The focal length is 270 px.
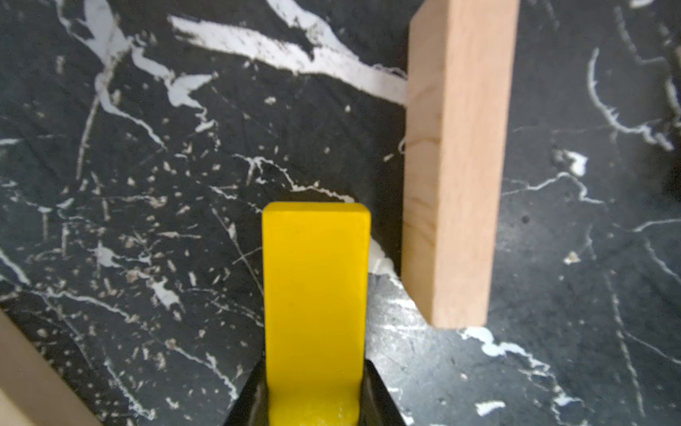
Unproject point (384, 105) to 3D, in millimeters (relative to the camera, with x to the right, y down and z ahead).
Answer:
(13, -30, 82)

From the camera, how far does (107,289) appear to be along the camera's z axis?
0.285 feet

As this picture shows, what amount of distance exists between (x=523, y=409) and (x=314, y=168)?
120 mm

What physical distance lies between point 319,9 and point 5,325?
0.454ft

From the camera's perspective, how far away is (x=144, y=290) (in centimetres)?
8.8

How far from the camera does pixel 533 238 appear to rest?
0.315 feet

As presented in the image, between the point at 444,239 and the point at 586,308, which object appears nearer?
the point at 444,239

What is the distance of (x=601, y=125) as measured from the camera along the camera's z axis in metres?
0.090

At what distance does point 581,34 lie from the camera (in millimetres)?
83

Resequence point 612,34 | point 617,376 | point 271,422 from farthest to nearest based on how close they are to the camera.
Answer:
1. point 617,376
2. point 612,34
3. point 271,422

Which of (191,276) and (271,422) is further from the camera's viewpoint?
(191,276)

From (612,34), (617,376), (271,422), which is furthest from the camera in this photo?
(617,376)

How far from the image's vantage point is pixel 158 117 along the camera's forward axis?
7.7 cm

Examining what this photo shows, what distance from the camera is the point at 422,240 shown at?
0.074 m

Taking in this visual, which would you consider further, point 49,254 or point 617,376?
point 617,376

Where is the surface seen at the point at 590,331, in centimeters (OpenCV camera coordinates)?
(9.2, 4.1, 10.6)

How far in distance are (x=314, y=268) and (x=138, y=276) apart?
0.065 metres

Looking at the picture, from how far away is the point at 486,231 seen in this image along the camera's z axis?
0.066 meters

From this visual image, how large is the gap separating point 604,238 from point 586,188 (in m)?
0.019

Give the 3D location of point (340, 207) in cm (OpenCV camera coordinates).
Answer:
(0.0, -0.1, 7.3)

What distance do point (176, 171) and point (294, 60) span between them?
48 mm

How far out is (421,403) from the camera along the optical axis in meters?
0.107

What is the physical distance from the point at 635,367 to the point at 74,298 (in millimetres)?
208
